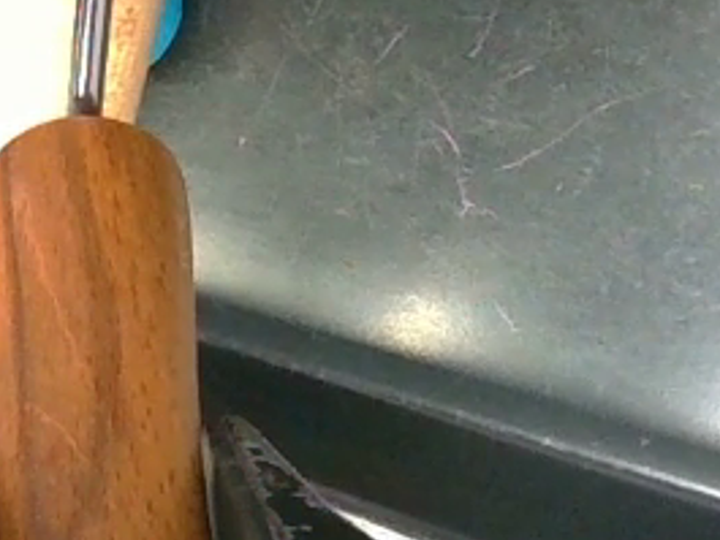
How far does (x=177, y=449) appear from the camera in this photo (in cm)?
12.3

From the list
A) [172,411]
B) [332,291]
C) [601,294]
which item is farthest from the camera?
[332,291]

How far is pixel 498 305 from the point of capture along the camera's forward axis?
231mm

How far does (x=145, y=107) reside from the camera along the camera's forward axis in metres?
0.241

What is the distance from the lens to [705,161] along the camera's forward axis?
197 millimetres

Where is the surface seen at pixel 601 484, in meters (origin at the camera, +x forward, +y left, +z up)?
(0.239, -0.045, -0.041)

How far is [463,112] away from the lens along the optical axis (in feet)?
0.689

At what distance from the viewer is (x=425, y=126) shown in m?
0.215

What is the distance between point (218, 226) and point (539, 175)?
7.2 cm

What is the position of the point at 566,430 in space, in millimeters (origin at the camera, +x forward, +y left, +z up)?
(241, -38, -31)

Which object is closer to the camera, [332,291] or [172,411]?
[172,411]

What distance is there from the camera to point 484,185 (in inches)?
8.53

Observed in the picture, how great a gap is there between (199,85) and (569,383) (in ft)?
0.298

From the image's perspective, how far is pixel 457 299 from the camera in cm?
23.5

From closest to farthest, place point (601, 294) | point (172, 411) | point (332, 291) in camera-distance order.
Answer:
1. point (172, 411)
2. point (601, 294)
3. point (332, 291)

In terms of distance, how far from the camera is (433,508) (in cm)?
24.2

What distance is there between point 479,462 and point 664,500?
34 mm

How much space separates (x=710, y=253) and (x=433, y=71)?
0.176ft

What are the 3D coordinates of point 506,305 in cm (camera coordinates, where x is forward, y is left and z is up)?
(23.0, -2.6, -0.7)

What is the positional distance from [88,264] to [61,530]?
0.034m

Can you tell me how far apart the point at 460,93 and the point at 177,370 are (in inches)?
3.76

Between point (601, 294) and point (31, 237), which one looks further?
point (601, 294)
